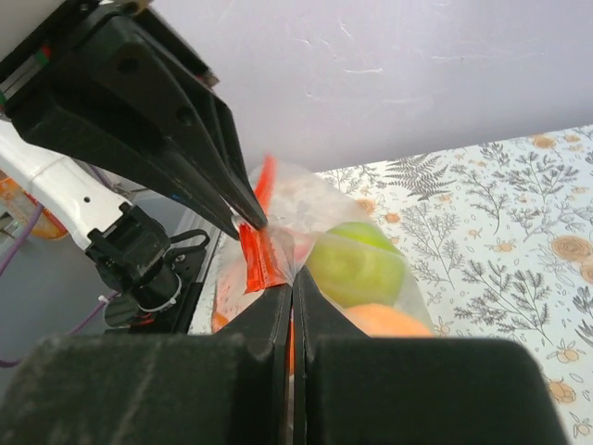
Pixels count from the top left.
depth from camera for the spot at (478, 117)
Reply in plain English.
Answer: The depth is 60.1 cm.
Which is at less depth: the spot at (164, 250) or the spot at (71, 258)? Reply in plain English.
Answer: The spot at (164, 250).
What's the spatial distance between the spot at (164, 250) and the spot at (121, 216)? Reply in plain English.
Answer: About 6.3 cm, straight-line.
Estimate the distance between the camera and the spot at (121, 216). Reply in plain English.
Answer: 41.2 cm or so.
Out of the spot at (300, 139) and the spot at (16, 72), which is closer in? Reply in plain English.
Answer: The spot at (16, 72), it seems.
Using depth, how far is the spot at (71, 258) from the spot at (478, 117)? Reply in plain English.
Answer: Estimated: 75.9 cm.
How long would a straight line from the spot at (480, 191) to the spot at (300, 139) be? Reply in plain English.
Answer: Approximately 31.4 cm.
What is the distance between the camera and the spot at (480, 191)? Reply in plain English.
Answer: The spot at (480, 191) sits about 51.0 cm away.
